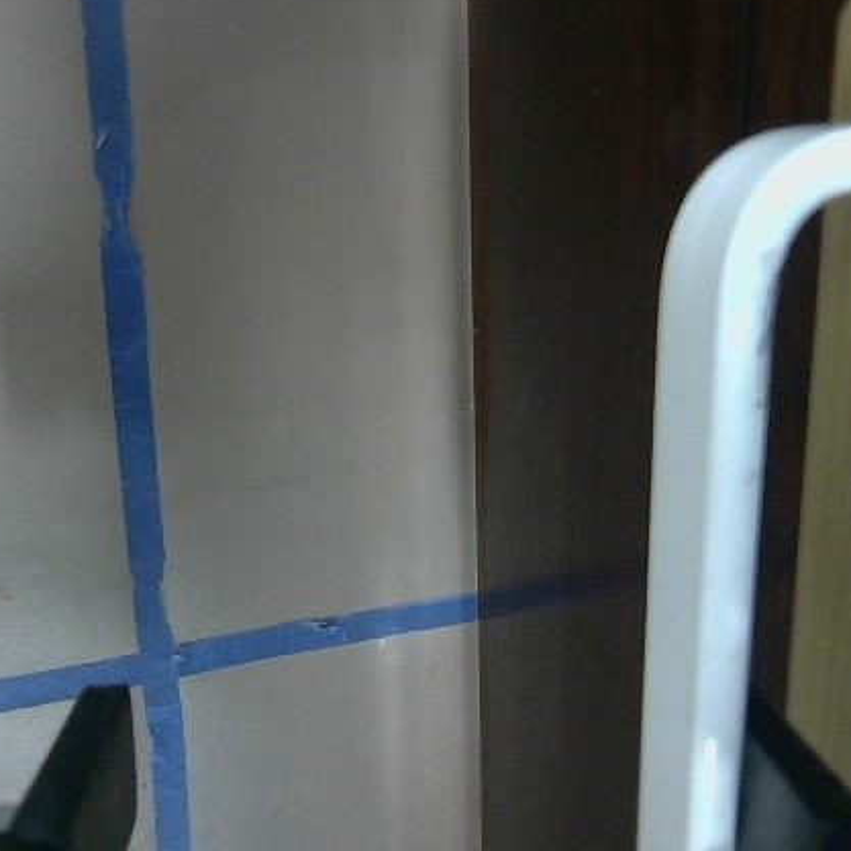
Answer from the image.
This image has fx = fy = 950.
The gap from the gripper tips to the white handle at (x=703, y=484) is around 6 cm.
